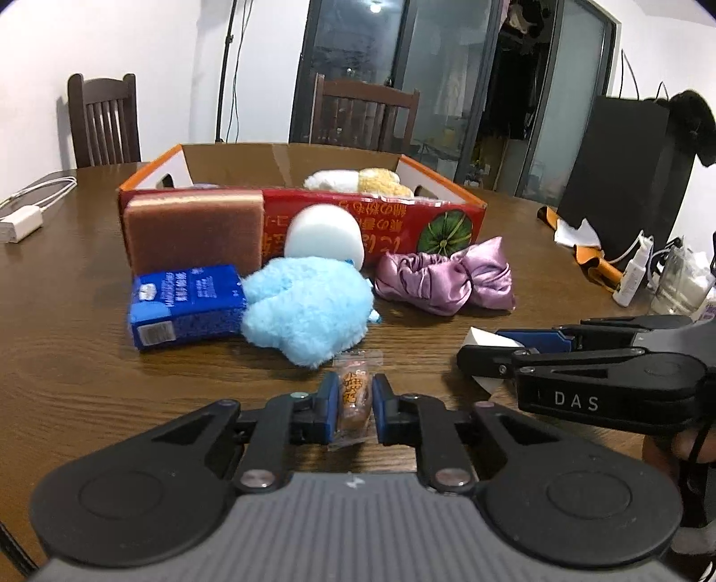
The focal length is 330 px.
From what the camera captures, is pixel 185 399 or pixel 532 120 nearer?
pixel 185 399

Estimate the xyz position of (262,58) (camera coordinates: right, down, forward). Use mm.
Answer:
(-510, -1315, 1429)

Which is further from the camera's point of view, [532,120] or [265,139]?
[532,120]

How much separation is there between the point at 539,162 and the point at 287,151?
2.439 m

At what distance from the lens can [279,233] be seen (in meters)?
0.256

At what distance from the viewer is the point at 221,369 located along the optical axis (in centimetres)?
17.9

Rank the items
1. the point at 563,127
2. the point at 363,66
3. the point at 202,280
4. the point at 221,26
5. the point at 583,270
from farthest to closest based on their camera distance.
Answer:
the point at 563,127 > the point at 363,66 > the point at 221,26 > the point at 583,270 > the point at 202,280

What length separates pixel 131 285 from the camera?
224 millimetres

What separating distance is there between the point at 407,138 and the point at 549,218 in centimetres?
75.5

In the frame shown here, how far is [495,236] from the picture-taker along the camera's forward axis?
0.451m

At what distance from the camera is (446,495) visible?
0.054 meters

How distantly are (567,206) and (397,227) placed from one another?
57.0cm

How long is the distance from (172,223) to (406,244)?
194 mm

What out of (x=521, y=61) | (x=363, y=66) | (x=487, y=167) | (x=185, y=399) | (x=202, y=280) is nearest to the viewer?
(x=185, y=399)

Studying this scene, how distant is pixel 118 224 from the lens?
306 mm

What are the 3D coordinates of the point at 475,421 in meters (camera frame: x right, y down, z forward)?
(0.035, 0.035, 0.089)

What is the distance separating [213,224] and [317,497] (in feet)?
0.643

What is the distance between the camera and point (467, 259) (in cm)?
26.0

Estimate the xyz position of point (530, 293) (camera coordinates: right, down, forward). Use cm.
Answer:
(18.6, -0.7, 32.2)

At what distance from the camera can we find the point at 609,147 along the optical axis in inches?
18.69

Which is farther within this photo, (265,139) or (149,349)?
(265,139)

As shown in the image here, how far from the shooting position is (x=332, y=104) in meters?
1.202

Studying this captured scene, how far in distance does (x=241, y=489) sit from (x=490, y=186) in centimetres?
403.4
